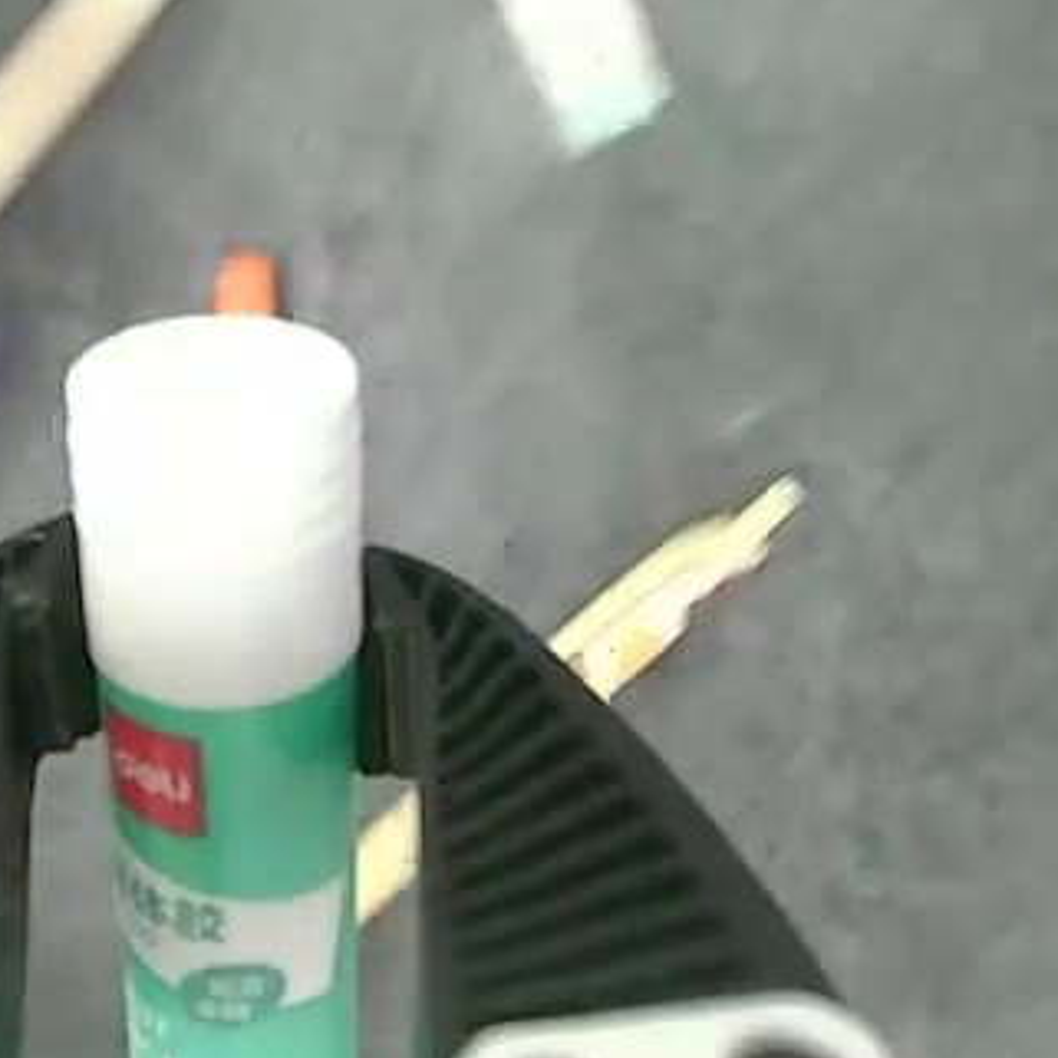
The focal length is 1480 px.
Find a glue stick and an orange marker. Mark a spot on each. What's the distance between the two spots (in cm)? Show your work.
Glue stick: pixel (209, 861), depth ≈ 11.9 cm
Orange marker: pixel (245, 288), depth ≈ 24.6 cm
Offset in the image plane ≈ 5.0 cm
Depth offset = 24.6 − 11.9 = 12.7 cm
Straight-line distance = √(offset in the image plane² + depth offset²) = √(5.0² + 12.7²) = 13.6 cm
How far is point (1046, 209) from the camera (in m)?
0.257
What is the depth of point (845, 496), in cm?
26.0
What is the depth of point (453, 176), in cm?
24.8
